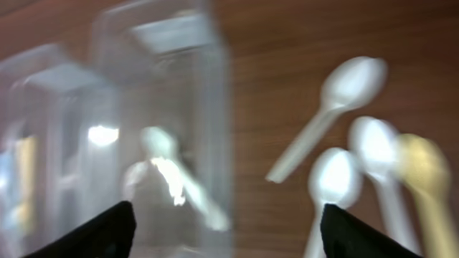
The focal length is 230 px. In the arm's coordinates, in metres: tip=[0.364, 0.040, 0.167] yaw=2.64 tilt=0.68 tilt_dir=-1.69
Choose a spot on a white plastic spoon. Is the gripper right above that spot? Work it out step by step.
White plastic spoon: at (374, 135)
Spot straight below the gripper: (274, 188)
Offset right in the picture ≈ 0.106 m
Offset up in the picture ≈ 0.057 m
Picture right, in the arm's axes = (cos(yaw), sin(yaw)) = (cos(2.64), sin(2.64)) = (-0.877, 0.481)
Picture up, in the arm's axes = (-sin(yaw), cos(yaw)) = (-0.481, -0.877)
Move = offset right × picture right + offset up × picture up = 0.106 × (-0.877, 0.481) + 0.057 × (-0.481, -0.877) = (-0.120, 0.001) m
Goal = tip + move = (0.364, 0.040) + (-0.120, 0.001) = (0.244, 0.041) m
Length of the move = √((-0.120)² + 0.001²) = 0.120 m
Lined up (within 0.02 m)? 0.120 ≥ 0.02, so no
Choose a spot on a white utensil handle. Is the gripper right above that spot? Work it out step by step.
White utensil handle: at (305, 142)
Spot straight below the gripper: (274, 188)
Offset right in the picture ≈ 0.037 m
Offset up in the picture ≈ 0.052 m
Picture right, in the arm's axes = (cos(yaw), sin(yaw)) = (cos(2.64), sin(2.64)) = (-0.877, 0.481)
Picture up, in the arm's axes = (-sin(yaw), cos(yaw)) = (-0.481, -0.877)
Move = offset right × picture right + offset up × picture up = 0.037 × (-0.877, 0.481) + 0.052 × (-0.481, -0.877) = (-0.057, -0.028) m
Goal = tip + move = (0.364, 0.040) + (-0.057, -0.028) = (0.307, 0.012) m
Length of the move = √((-0.057)² + (-0.028)²) = 0.064 m
Lined up (within 0.02 m)? 0.064 ≥ 0.02, so no
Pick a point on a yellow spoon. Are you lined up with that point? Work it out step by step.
Yellow spoon: at (423, 171)
Spot straight below the gripper: (274, 188)
Offset right in the picture ≈ 0.145 m
Offset up in the picture ≈ 0.019 m
Picture right, in the arm's axes = (cos(yaw), sin(yaw)) = (cos(2.64), sin(2.64)) = (-0.877, 0.481)
Picture up, in the arm's axes = (-sin(yaw), cos(yaw)) = (-0.481, -0.877)
Move = offset right × picture right + offset up × picture up = 0.145 × (-0.877, 0.481) + 0.019 × (-0.481, -0.877) = (-0.136, 0.053) m
Goal = tip + move = (0.364, 0.040) + (-0.136, 0.053) = (0.228, 0.093) m
Length of the move = √((-0.136)² + 0.053²) = 0.146 m
Lined up (within 0.02 m)? 0.146 ≥ 0.02, so no
